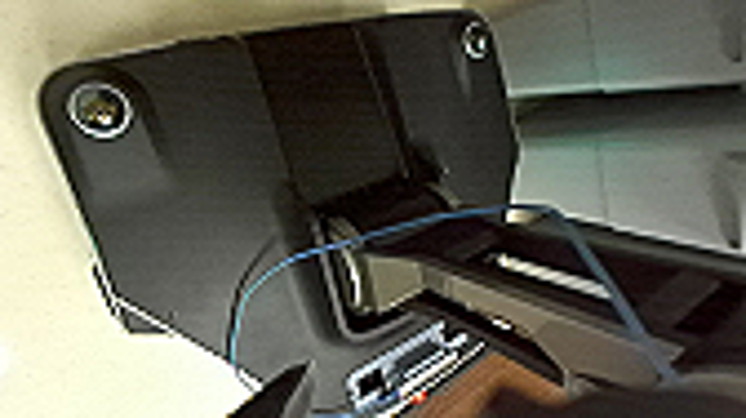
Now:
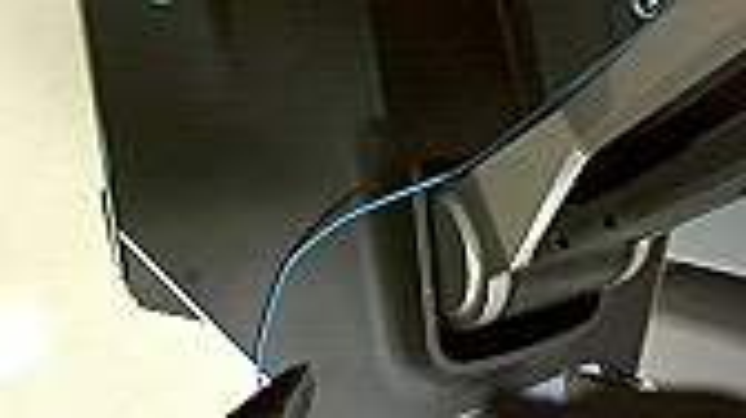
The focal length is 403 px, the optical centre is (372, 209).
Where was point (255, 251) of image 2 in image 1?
[213, 290]
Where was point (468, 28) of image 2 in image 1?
[347, 88]
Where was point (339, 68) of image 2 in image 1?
[252, 151]
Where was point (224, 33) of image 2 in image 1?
[163, 142]
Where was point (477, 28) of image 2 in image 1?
[354, 87]
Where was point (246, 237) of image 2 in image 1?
[206, 283]
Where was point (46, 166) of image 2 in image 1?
[10, 226]
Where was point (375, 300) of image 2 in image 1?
[300, 305]
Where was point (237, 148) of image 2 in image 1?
[188, 224]
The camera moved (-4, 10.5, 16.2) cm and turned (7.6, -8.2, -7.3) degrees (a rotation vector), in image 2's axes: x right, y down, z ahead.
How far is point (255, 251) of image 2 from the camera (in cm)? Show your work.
Same point in image 1: (213, 290)
Lens distortion: small
Corrected for the turn = (213, 290) rotated by (-7.6, 8.2, 7.3) degrees = (260, 325)
Shift in y = 325 - 251 = 74 px
Pixels from centre = 325 - 209 = 116 px
Depth = (focal length * move down - pixels from centre * move ahead) / shift = (403 * 10.5 - 116 * 16.2) / 74 = (4231.5 - 1879.2) / 74 = 2352.3 / 74 = 31.8 cm
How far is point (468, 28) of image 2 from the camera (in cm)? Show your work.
Same point in image 1: (347, 88)
Lens distortion: small
Corrected for the turn = (347, 88) rotated by (-7.6, 8.2, 7.3) degrees = (416, 145)
Shift in y = 145 - 28 = 117 px
Pixels from centre = 145 - 209 = -64 px
Depth = (focal length * move down - pixels from centre * move ahead) / shift = (403 * 10.5 - (-64) * 16.2) / 117 = (4231.5 - (-1036.8)) / 117 = 5268.3 / 117 = 45.0 cm
